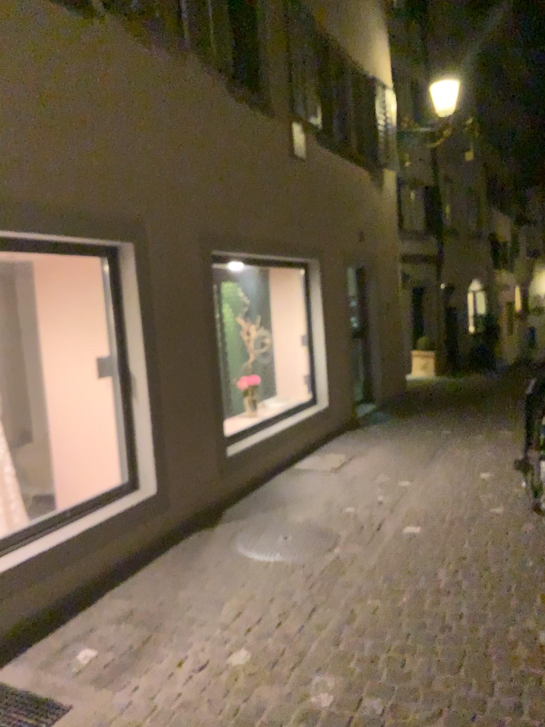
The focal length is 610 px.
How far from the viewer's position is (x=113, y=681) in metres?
2.65

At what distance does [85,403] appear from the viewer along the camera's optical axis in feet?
14.1

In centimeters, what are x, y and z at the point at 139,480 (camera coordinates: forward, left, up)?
(417, 90, -85)

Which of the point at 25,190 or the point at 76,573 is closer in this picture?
the point at 25,190

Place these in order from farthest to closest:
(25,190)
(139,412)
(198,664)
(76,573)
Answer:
(139,412), (76,573), (25,190), (198,664)

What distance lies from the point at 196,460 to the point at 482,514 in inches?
83.4

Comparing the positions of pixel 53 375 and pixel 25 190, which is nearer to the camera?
pixel 25 190

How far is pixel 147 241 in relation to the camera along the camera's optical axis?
4227 mm

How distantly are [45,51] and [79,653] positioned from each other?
10.4ft

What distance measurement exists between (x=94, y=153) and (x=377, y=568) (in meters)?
3.00

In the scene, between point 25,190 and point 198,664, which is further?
point 25,190

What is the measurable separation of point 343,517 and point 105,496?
1.67 m

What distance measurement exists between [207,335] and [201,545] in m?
1.65

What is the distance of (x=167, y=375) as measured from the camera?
14.7 ft

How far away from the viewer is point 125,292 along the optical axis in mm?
4125

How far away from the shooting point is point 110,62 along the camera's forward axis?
392cm

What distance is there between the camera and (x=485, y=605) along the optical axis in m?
2.97

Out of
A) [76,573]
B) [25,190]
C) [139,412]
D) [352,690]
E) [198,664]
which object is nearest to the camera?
[352,690]

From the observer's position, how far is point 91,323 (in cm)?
425

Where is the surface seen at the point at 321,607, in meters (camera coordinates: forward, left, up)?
(3.12, -0.25, -1.29)

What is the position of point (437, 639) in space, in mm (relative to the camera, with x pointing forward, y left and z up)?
(2729, -742, -1267)

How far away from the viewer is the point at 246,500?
4898 mm

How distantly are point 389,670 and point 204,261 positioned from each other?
3305 mm
